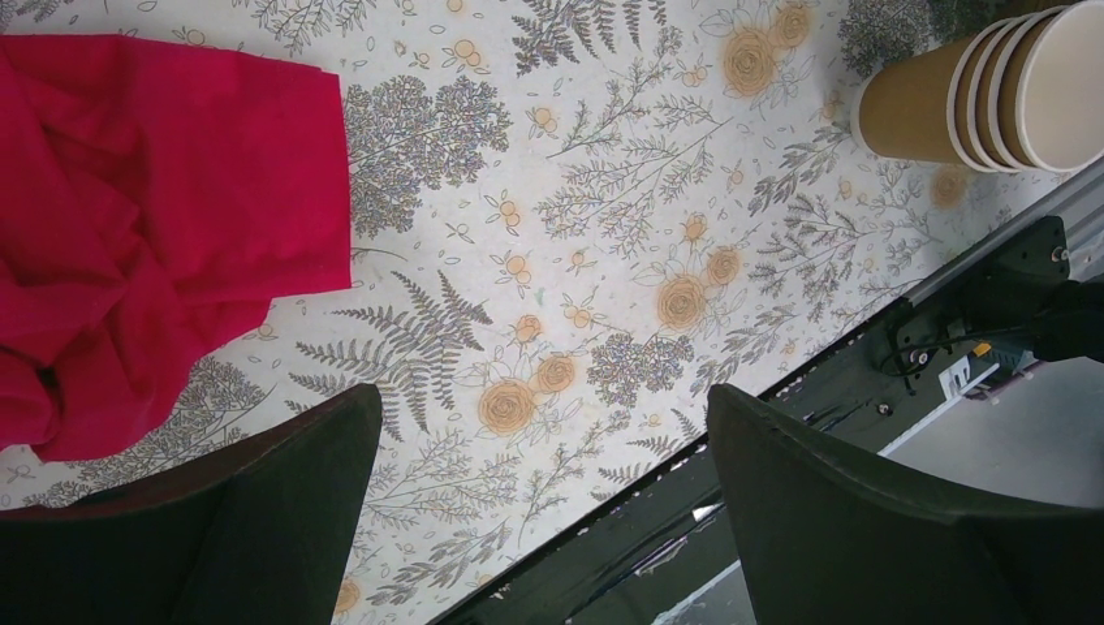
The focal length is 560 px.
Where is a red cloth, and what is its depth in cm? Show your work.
Pixel: (173, 162)
Edges: (175, 44), (175, 400)
Size in pixels = 400 - 44 = 356 px
Physical size ≈ 18.4 cm
Depth = focal length × physical size / size in pixels = 560 × 18.4 / 356 = 28.9 cm
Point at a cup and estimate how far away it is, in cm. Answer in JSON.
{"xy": [1056, 81], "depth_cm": 29.9}
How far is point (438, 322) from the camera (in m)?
0.360
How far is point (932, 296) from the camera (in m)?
0.479
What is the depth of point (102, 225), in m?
0.271
